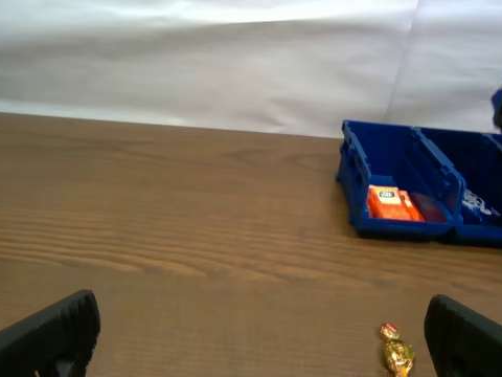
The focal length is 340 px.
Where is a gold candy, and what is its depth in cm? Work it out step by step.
Pixel: (398, 351)
Edges: (383, 351), (411, 348)
Size in the image = sqrt((411 - 383)^2 + (351 - 348)^2) = 28 px
Real size ≈ 2.1 cm
Depth = focal length * real size / size in the image = 340 * 2.1 / 28 = 25.5 cm
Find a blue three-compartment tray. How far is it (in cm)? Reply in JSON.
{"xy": [437, 162], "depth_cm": 38.5}
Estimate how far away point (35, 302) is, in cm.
28.5
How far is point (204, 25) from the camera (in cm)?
53.3
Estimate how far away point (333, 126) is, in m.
0.60
